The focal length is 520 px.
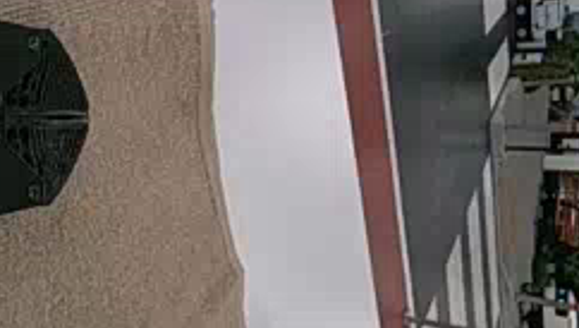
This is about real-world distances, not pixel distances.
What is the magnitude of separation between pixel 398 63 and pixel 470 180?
8.029ft

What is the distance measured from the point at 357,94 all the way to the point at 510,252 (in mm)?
5770

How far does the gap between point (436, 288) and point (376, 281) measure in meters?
1.314

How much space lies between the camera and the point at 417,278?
12.659ft

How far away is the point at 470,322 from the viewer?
537.2cm

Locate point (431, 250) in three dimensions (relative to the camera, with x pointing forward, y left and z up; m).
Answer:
(4.175, -1.099, -0.661)

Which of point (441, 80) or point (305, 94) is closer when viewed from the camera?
point (305, 94)

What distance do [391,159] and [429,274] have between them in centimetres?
124.3

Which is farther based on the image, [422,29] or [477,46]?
[477,46]

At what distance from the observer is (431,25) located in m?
4.069

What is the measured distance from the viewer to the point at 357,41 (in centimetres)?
281.2

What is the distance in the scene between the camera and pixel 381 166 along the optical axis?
3.185 meters

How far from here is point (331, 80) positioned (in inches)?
18.64

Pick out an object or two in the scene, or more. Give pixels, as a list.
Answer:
- towel (132, 274)

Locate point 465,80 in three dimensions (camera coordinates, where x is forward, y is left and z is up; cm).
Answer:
(513.7, -171.9, 83.0)

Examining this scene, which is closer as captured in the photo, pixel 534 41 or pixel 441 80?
pixel 441 80

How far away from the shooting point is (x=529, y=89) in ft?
27.869

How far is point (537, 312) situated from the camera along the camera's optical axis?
787.6 centimetres
